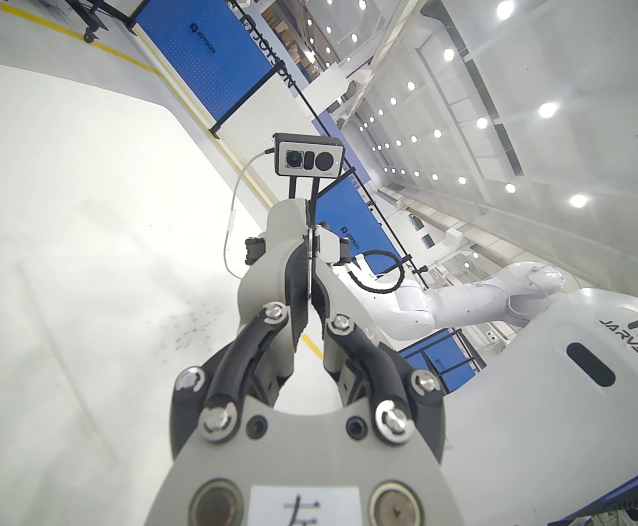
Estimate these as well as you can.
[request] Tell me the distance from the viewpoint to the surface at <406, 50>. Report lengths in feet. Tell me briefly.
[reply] The range from the camera to the surface at <406, 50> is 13.8 ft.
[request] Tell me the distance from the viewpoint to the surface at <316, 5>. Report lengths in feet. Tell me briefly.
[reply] The range from the camera to the surface at <316, 5> is 15.8 ft.
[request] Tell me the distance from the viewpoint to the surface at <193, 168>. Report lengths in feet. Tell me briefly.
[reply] The range from the camera to the surface at <193, 168> is 1.8 ft.
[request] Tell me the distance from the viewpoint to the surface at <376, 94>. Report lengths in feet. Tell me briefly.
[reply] The range from the camera to the surface at <376, 94> is 19.1 ft.
